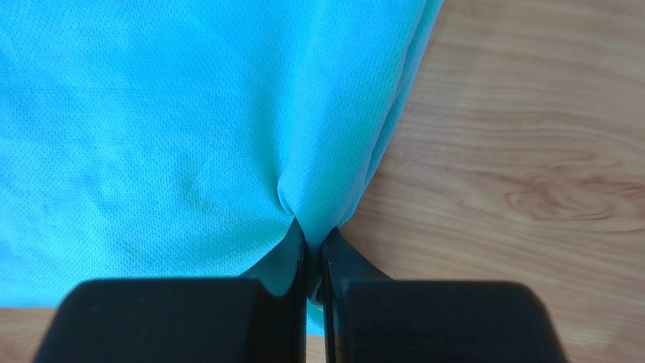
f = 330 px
The straight-line distance between the point at (149, 70) and the folded mint-teal t-shirt near (174, 121) is 0.9 in.
Along the viewing axis, the point at (439, 258) lies beyond the point at (149, 70) by 0.8 in.
Going straight from the point at (554, 149) to the point at (238, 135) covers 5.3 in.
Seen from the camera, the folded mint-teal t-shirt near (174, 121) lies at a depth of 5.7 in.
As far as I can tell, the point at (110, 215) is 6.4 in from the camera.
Measured point to point, the point at (439, 258) and the point at (618, 26) are 4.5 in apart.
From where the picture was taken, the point at (554, 149) is about 5.3 in away.
